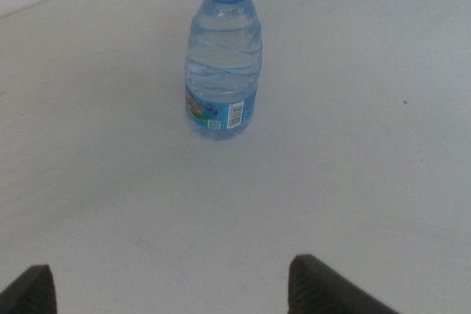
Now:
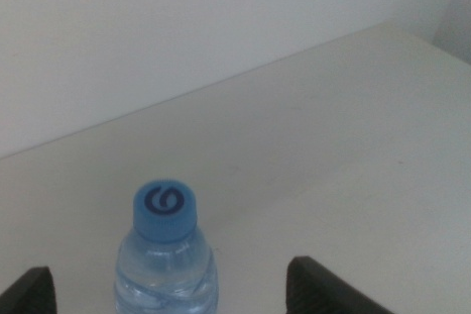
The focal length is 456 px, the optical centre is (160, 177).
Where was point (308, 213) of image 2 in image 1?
[330, 27]
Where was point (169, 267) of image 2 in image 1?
[231, 22]
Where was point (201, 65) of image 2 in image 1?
out of view
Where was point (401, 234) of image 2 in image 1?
[407, 39]
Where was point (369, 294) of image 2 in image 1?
[375, 81]
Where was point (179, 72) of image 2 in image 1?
out of view
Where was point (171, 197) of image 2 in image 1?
out of view
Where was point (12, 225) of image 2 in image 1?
[85, 46]
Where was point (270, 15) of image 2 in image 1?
out of view
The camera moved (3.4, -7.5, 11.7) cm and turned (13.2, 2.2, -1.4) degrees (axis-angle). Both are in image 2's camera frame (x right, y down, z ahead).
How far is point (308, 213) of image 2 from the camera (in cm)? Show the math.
In image 1: (330, 27)
Lens distortion: small
Without the rotation = (330, 27) rotated by (-13.2, -2.2, 1.4) degrees = (305, 142)
Disparity in y = 142 - 213 = -71 px
Pixels from centre = 142 - 177 = -35 px
Depth = (focal length * move down - pixels from centre * move ahead) / disparity = (456 * (-7.5) - (-35) * 11.7) / (-71) = (-3420 - (-409.5)) / (-71) = -3010.5 / (-71) = 42.4 cm
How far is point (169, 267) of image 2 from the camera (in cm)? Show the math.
In image 1: (231, 22)
Lens distortion: small
Without the rotation = (231, 22) rotated by (-13.2, -2.2, 1.4) degrees = (212, 134)
Disparity in y = 134 - 267 = -133 px
Pixels from centre = 134 - 177 = -43 px
Depth = (focal length * move down - pixels from centre * move ahead) / disparity = (456 * (-7.5) - (-43) * 11.7) / (-133) = (-3420 - (-503.1)) / (-133) = -2916.9 / (-133) = 21.9 cm
